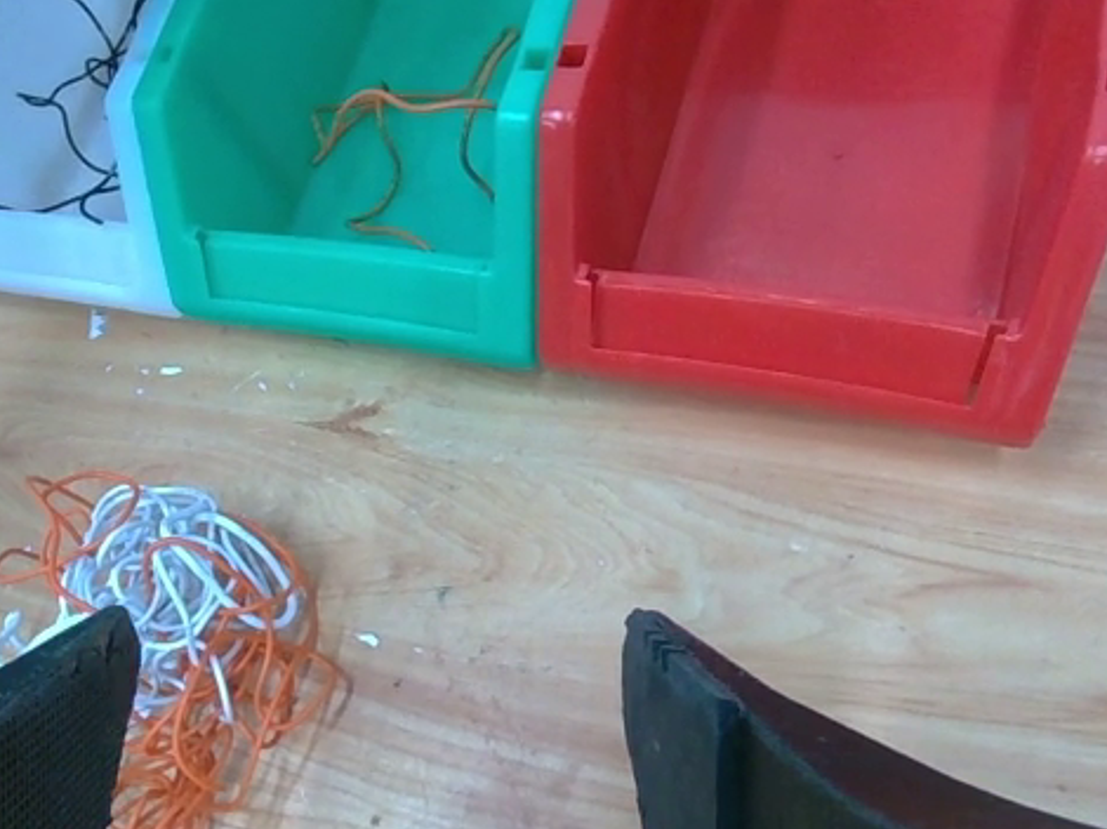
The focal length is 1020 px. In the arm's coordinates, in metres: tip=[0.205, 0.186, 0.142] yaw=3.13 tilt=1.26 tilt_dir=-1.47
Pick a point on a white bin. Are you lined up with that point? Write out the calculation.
White bin: at (17, 41)
Where the gripper would land, going straight down: (569, 759)
Error right in the image ≈ -0.182 m
Error up in the image ≈ 0.261 m
Image right, in the arm's axes = (cos(yaw), sin(yaw)) = (cos(3.13), sin(3.13)) = (-1.000, 0.012)
Image up, in the arm's axes = (-sin(yaw), cos(yaw)) = (-0.012, -1.000)
Move = error right · image right + error up · image up = -0.182 · (-1.000, 0.012) + 0.261 · (-0.012, -1.000) = (0.179, -0.263) m
Goal = tip + move = (0.205, 0.186) + (0.179, -0.263) = (0.384, -0.077) m
Length of the move = √(0.179² + (-0.263)²) = 0.318 m
Lined up (within 0.02 m)? 0.318 ≥ 0.02, so no
